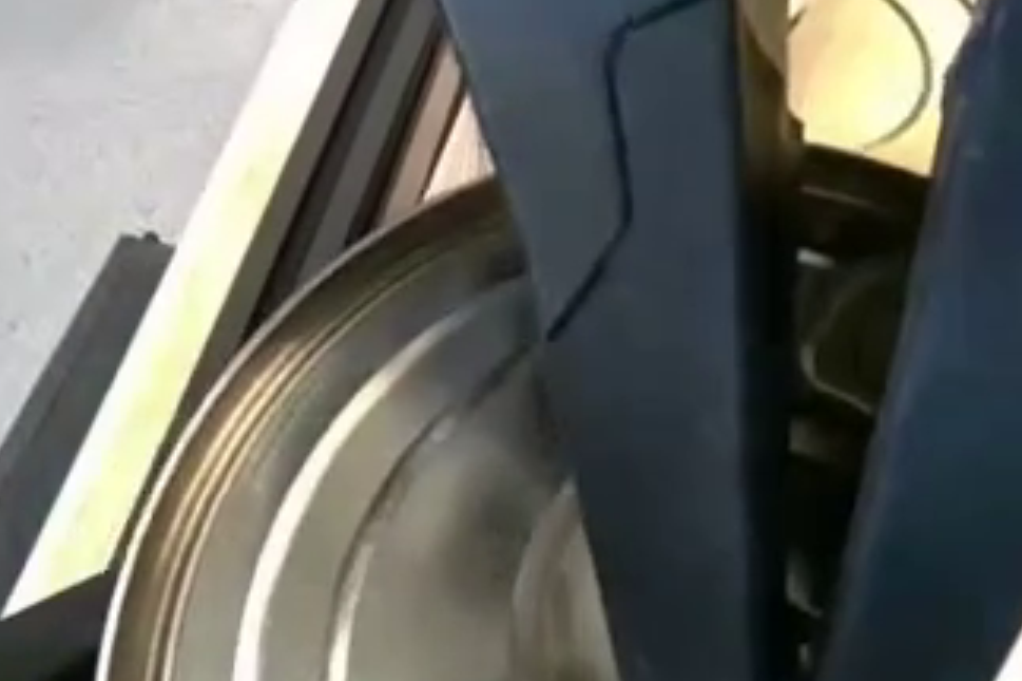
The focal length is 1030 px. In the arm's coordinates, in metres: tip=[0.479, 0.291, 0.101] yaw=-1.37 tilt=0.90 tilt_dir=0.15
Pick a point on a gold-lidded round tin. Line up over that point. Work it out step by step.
Gold-lidded round tin: pixel (425, 625)
Where the gripper would land: (686, 544)
Gap right in the image ≈ -0.024 m
Gap up in the image ≈ -0.018 m
Image right, in the arm's axes = (cos(yaw), sin(yaw)) = (cos(-1.37), sin(-1.37)) = (0.199, -0.980)
Image up, in the arm's axes = (-sin(yaw), cos(yaw)) = (0.980, 0.199)
Move = gap right × image right + gap up × image up = -0.024 × (0.199, -0.980) + (-0.018) × (0.980, 0.199) = (-0.022, 0.020) m
Target = tip + move = (0.479, 0.291) + (-0.022, 0.020) = (0.457, 0.311) m
Length of the move = √((-0.022)² + 0.020²) = 0.030 m
Lined up to begin with (within 0.02 m)? 0.030 ≥ 0.02, so no
